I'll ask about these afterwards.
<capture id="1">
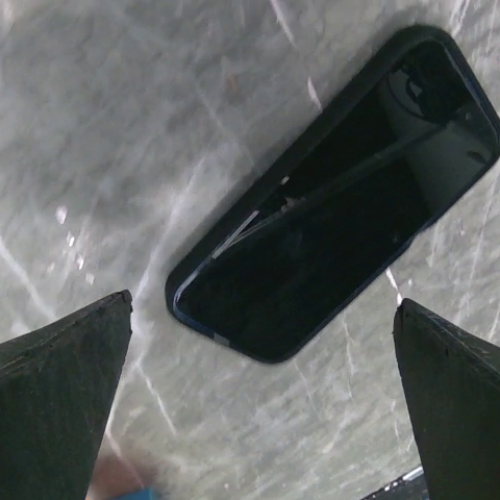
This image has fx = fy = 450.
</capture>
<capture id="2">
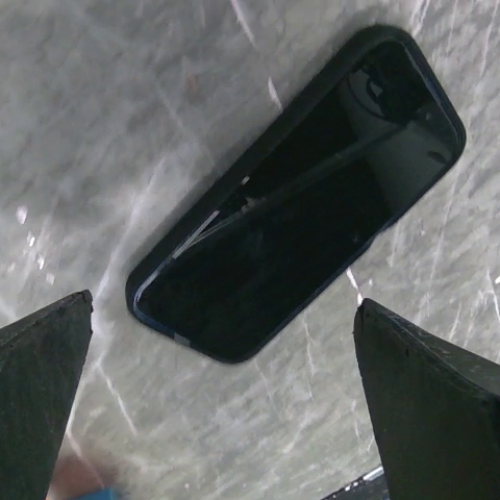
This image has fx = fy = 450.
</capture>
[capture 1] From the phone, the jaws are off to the left as seen in the photo.
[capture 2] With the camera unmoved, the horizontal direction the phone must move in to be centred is left.
